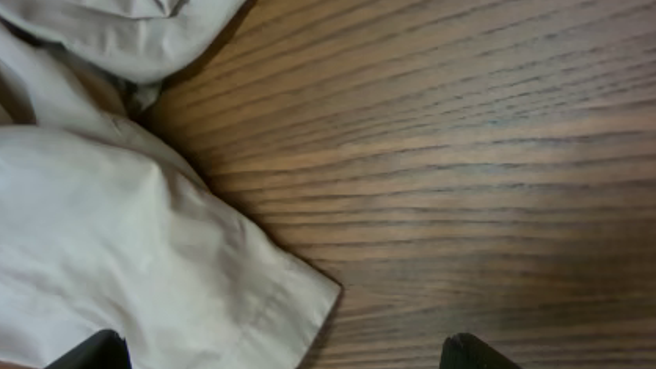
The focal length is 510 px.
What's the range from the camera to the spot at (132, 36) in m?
0.246
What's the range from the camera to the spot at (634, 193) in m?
0.193
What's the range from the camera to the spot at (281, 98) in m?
0.244
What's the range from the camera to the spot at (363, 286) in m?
0.233
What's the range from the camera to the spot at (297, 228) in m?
0.244
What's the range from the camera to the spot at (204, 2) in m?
0.248
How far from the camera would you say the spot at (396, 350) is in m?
0.229
